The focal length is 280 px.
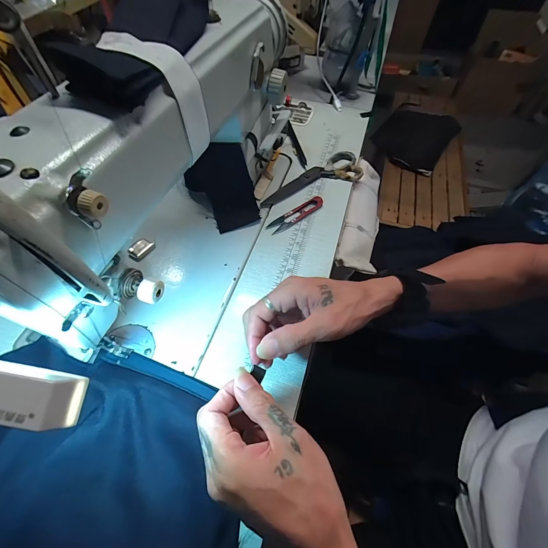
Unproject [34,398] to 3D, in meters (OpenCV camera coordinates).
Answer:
(-0.110, 0.057, 0.128)

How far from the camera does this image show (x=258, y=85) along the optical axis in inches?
13.46

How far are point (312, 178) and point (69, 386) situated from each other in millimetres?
435

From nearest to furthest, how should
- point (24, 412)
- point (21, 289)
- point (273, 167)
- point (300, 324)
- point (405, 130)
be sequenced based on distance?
point (24, 412)
point (21, 289)
point (300, 324)
point (273, 167)
point (405, 130)

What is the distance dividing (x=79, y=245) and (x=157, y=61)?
0.153 metres

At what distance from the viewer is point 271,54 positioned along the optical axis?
0.384 meters

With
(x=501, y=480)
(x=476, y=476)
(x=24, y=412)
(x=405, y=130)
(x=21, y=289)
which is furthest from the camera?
(x=405, y=130)

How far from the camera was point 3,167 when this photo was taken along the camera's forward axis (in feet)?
0.497

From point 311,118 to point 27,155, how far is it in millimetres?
535

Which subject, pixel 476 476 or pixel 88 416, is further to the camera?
pixel 476 476

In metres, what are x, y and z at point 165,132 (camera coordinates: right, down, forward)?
(-0.086, -0.113, 0.222)

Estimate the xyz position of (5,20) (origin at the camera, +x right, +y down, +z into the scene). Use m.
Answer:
(-0.812, -0.767, 0.849)

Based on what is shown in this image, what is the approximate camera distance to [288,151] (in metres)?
0.527

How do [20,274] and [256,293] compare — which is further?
[256,293]

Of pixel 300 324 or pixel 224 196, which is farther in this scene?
pixel 224 196

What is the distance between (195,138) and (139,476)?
305 millimetres

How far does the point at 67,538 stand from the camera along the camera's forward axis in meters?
0.222

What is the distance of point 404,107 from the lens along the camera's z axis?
1204 mm

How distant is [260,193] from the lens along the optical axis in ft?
1.506

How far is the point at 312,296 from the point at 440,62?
8.567 feet

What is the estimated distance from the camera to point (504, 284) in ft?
1.052

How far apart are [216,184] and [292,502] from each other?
1.250ft

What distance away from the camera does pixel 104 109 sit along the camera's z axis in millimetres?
185
